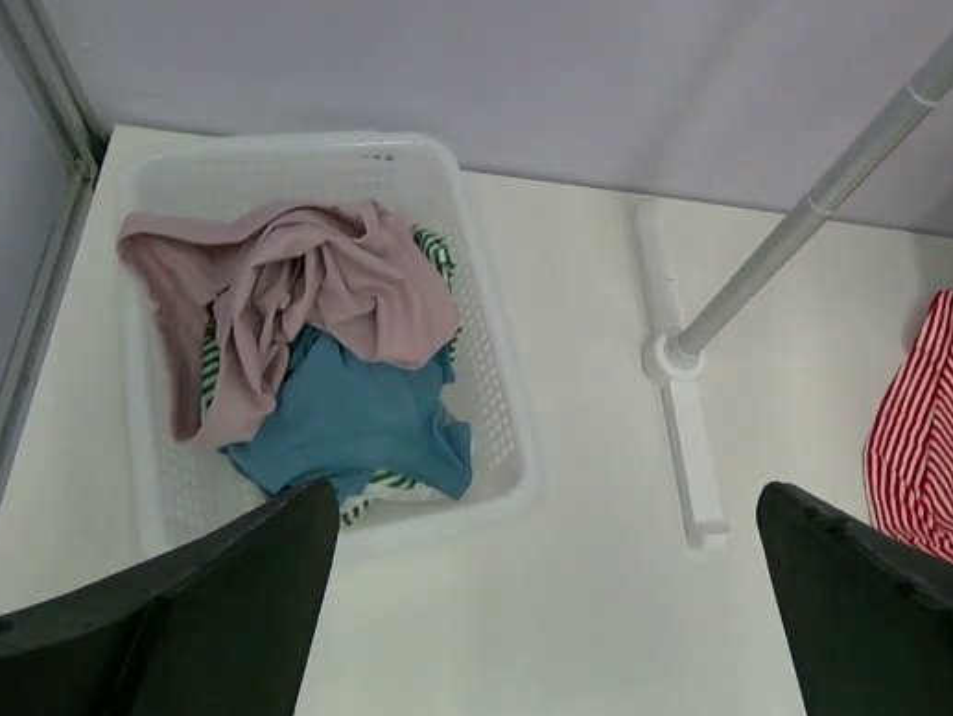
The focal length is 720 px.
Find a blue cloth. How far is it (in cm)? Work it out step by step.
Location: (352, 416)
Opposite edges: (344, 499), (361, 360)
Apparent span = sqrt((361 - 344)^2 + (499 - 360)^2) = 140 px
Physical span: about 10.2 cm
Distance = focal length * physical span / apparent span = 720 * 10.2 / 140 = 52.5 cm
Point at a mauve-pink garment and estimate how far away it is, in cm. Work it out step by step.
Location: (336, 268)
Opposite edges: (163, 335), (422, 256)
Apparent span = sqrt((422 - 163)^2 + (335 - 256)^2) = 271 px
Physical span: about 19.6 cm
Distance = focal length * physical span / apparent span = 720 * 19.6 / 271 = 52.1 cm
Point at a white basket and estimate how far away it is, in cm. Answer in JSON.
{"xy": [188, 489], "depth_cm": 50.0}
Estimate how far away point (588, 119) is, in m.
0.691
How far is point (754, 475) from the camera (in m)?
0.678
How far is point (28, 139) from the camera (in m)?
0.604
